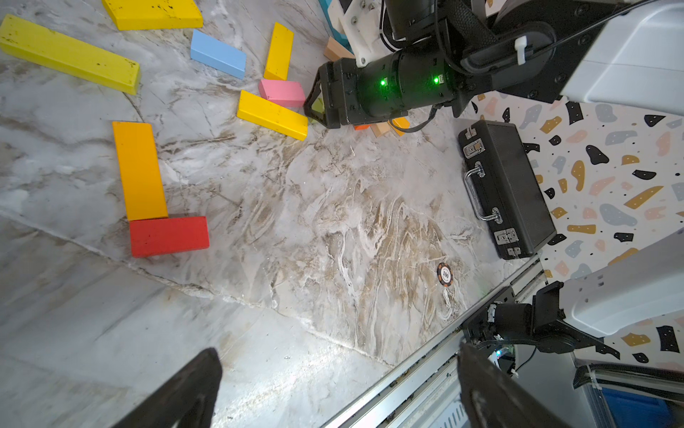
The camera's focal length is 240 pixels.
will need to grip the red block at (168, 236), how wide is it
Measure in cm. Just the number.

3.2

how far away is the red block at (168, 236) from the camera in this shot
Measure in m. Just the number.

0.223

